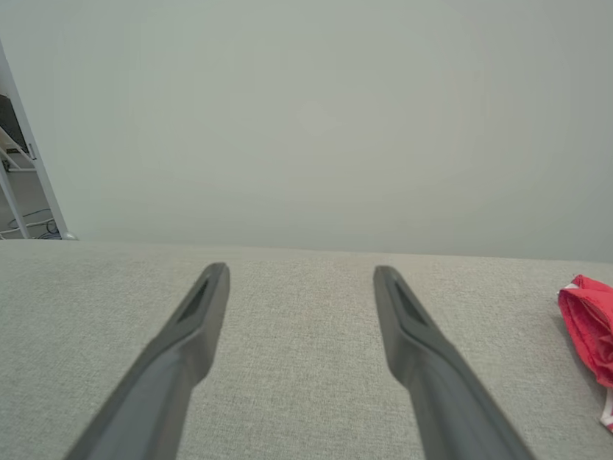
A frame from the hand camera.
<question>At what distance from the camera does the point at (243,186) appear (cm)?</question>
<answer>Approximately 70.2cm.</answer>
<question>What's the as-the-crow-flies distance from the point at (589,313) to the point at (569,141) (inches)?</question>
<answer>Approximately 15.6in.</answer>
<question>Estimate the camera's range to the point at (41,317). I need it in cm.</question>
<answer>Approximately 34.1cm.</answer>
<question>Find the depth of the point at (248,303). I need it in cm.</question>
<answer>Approximately 35.3cm.</answer>
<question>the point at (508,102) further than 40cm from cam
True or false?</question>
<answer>True.</answer>
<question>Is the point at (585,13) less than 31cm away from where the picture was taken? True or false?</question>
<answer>False.</answer>
